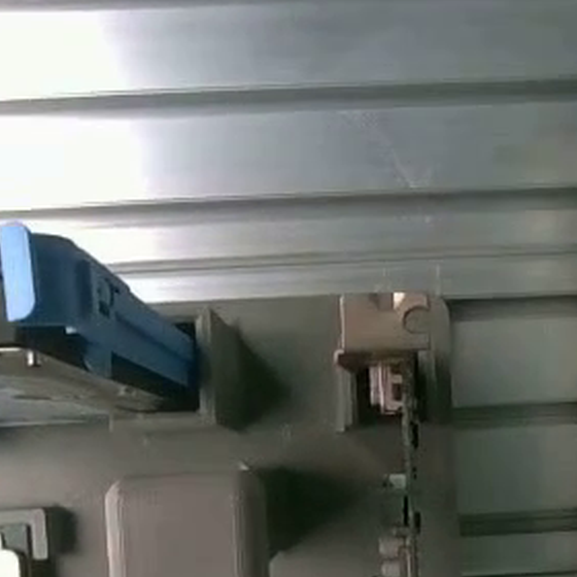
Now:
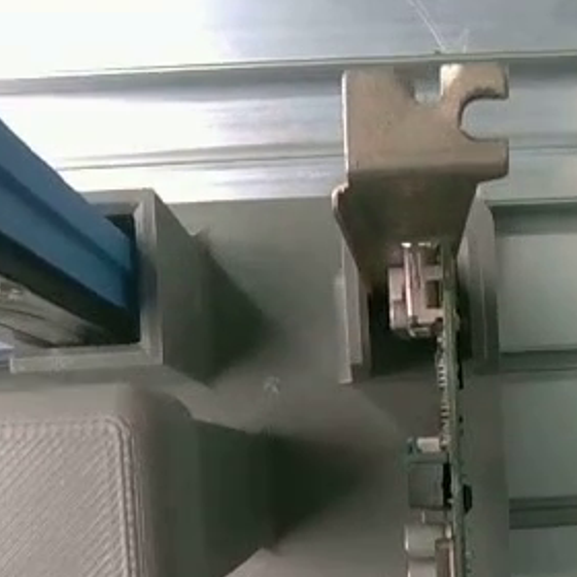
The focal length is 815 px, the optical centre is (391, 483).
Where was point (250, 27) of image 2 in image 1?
[267, 170]
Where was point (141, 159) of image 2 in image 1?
[189, 265]
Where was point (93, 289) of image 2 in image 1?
[173, 379]
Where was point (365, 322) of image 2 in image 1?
[354, 392]
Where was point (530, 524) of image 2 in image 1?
[475, 533]
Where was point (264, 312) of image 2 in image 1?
[280, 379]
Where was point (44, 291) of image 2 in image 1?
[150, 389]
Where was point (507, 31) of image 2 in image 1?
[459, 171]
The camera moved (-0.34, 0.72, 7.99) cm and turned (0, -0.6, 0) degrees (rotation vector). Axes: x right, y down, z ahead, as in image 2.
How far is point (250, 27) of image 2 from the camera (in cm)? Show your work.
Match in image 1: (267, 170)
Lens distortion: small
With the camera's turn undone = (267, 170) rotated by (0, 0.6, 0) degrees = (276, 170)
Shift in y = 170 − 27 = 143 px
Pixels from centre = 170 − 483 = -313 px
Depth = (focal length × move down − pixels from centre × move ahead) / shift = (815 × 0.72 − (-313) × 7.99) / 143 = (586.8 − (-2500.87)) / 143 = 3087.67 / 143 = 21.6 cm
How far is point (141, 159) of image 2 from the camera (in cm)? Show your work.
Match in image 1: (189, 265)
Lens distortion: small
With the camera's turn undone = (189, 265) rotated by (0, 0.6, 0) degrees = (198, 266)
Shift in y = 266 − 159 = 107 px
Pixels from centre = 266 − 483 = -217 px
Depth = (focal length × move down − pixels from centre × move ahead) / shift = (815 × 0.72 − (-217) × 7.99) / 107 = (586.8 − (-1733.83)) / 107 = 2320.63 / 107 = 21.7 cm
